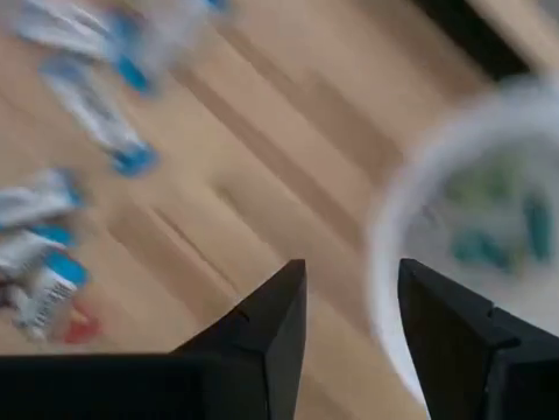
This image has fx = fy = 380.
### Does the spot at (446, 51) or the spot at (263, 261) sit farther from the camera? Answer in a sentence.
I think the spot at (263, 261).

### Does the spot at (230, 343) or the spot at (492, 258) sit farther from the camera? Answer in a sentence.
I think the spot at (492, 258).

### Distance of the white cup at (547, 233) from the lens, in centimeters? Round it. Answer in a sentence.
It's about 22 cm away.

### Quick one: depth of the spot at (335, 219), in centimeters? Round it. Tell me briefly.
Around 27 cm.

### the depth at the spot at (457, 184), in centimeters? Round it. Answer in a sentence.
That's 23 cm.

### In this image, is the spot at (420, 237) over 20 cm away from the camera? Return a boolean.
true

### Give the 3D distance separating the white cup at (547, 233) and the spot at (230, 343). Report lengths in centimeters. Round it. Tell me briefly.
Roughly 24 cm.

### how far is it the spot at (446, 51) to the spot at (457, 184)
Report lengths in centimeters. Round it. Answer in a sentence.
The distance is about 8 cm.

